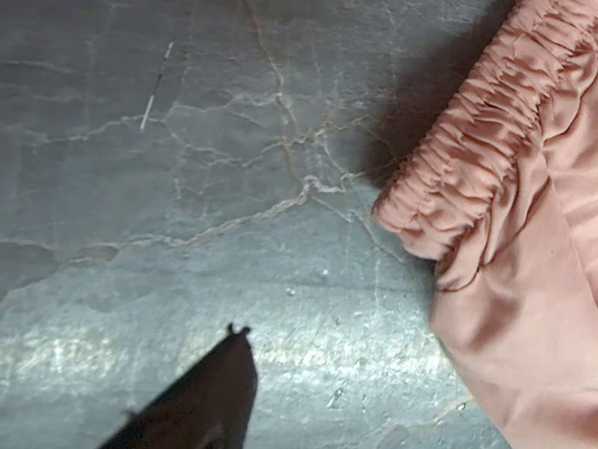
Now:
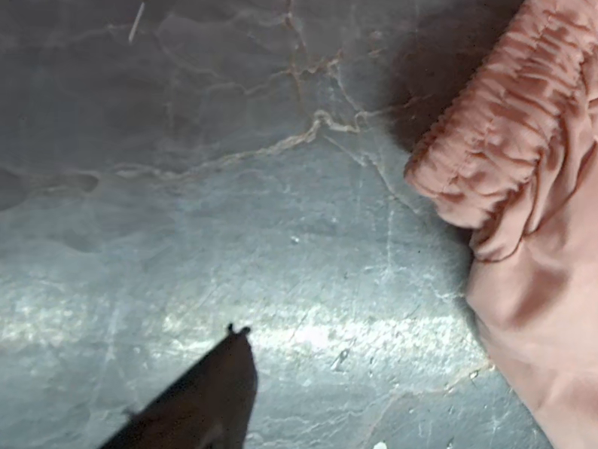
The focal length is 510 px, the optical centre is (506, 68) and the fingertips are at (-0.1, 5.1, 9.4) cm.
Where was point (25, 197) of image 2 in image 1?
[57, 268]
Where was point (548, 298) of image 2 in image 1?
[503, 324]
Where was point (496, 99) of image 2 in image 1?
[453, 142]
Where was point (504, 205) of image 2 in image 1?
[460, 239]
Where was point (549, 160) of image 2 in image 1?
[502, 197]
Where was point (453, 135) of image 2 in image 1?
[413, 176]
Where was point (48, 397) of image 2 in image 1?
[79, 440]
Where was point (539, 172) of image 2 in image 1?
[493, 208]
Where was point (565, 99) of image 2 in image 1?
[519, 140]
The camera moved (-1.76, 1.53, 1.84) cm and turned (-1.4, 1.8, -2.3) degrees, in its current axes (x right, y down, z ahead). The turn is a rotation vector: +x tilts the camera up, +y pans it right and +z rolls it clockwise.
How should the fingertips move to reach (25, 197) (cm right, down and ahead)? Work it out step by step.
Match in image 1: (57, 268)
Lens distortion: small, but non-square pixels can throw off triangulation
Depth by eye ≈ 12.2 cm
Right of the camera ≈ -11.5 cm
Down from the camera ≈ 2.9 cm
Offset = (right, down, depth) − fingertips = (-11.5, 2.9, 12.2) − (-0.1, 5.1, 9.4) = (-11.4, -2.2, 2.8) cm
Between the fingers? no
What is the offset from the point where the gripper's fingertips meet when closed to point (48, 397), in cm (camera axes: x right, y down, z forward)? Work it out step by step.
Match in image 1: (79, 440)
Lens distortion: small, but non-square pixels can throw off triangulation
Depth by eye ≈ 12.8 cm
Right of the camera ≈ -11.5 cm
Down from the camera ≈ 7.8 cm
Offset = (right, down, depth) − fingertips = (-11.5, 7.8, 12.8) − (-0.1, 5.1, 9.4) = (-11.4, 2.7, 3.4) cm
Between the fingers? no
